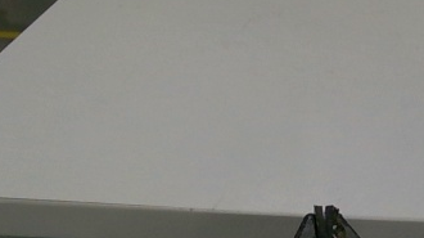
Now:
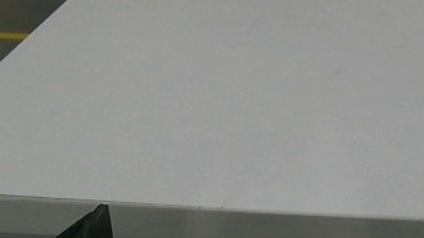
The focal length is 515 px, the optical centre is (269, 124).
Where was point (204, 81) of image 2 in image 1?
[197, 81]
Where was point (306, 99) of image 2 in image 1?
[299, 99]
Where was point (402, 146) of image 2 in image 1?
[396, 146]
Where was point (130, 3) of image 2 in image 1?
[123, 2]
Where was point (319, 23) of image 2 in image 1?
[313, 22]
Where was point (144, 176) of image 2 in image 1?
[135, 178]
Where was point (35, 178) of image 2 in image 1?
[24, 179]
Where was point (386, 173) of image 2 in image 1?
[379, 173]
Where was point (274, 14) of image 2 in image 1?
[268, 13]
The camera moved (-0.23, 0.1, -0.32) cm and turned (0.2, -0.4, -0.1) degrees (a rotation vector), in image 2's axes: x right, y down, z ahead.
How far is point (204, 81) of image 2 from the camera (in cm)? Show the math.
In image 1: (197, 81)
Lens distortion: small
Corrected for the turn = (197, 81) rotated by (-0.2, 0.4, 0.1) degrees = (201, 83)
Parallax in x = 201 - 204 = -3 px, too small to triangulate
Estimated depth: about 38.9 cm
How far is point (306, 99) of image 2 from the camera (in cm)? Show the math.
In image 1: (299, 99)
Lens distortion: small
Corrected for the turn = (299, 99) rotated by (-0.2, 0.4, 0.1) degrees = (303, 101)
Parallax in x = 303 - 306 = -3 px, too small to triangulate
Estimated depth: about 37.1 cm
